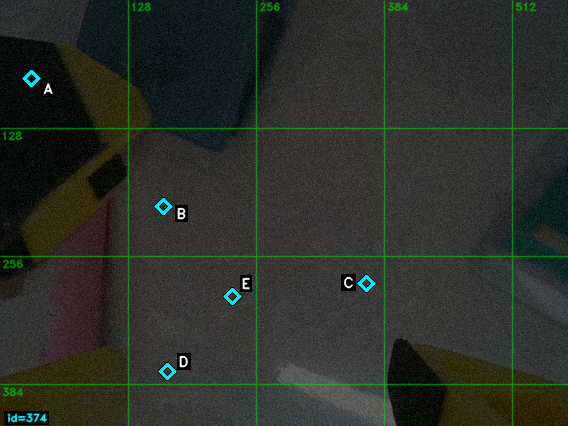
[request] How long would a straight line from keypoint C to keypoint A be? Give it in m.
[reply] 0.143 m.
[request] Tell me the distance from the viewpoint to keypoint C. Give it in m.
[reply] 0.187 m.
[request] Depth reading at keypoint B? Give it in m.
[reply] 0.238 m.
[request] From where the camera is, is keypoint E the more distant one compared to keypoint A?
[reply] Yes.
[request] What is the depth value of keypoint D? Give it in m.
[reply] 0.247 m.
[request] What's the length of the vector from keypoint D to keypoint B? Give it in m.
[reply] 0.092 m.
